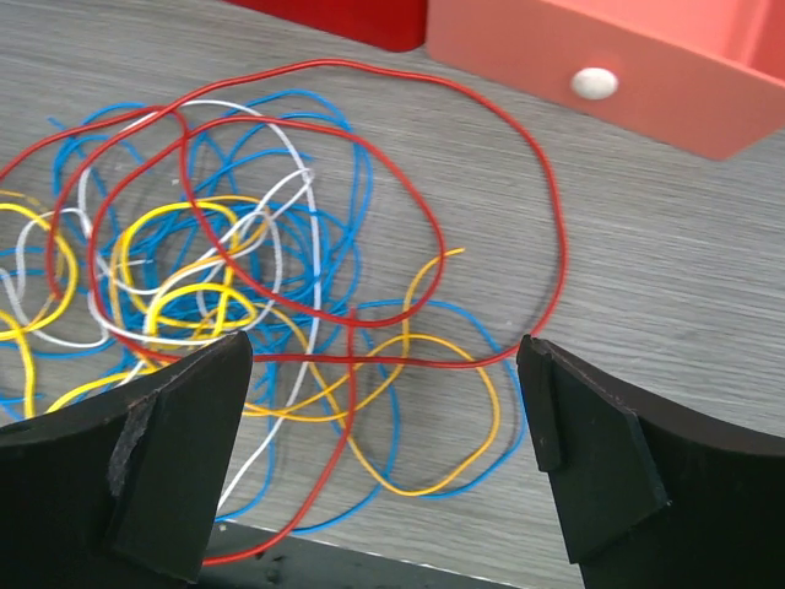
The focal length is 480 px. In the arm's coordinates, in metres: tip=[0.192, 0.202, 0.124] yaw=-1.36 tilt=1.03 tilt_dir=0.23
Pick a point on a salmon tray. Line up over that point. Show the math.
Salmon tray: at (638, 74)
Spot straight below the gripper: (394, 359)
Offset right in the image ≈ 0.119 m
Offset up in the image ≈ 0.137 m
Image right, in the arm's axes = (cos(yaw), sin(yaw)) = (cos(-1.36), sin(-1.36)) = (0.209, -0.978)
Image up, in the arm's axes = (-sin(yaw), cos(yaw)) = (0.978, 0.209)
Move = offset right × image right + offset up × image up = 0.119 × (0.209, -0.978) + 0.137 × (0.978, 0.209) = (0.159, -0.088) m
Target = tip + move = (0.192, 0.202) + (0.159, -0.088) = (0.351, 0.114) m
Distance to move = √(0.159² + (-0.088)²) = 0.182 m
Lined up before moving (within 0.02 m)? 0.182 ≥ 0.02, so no
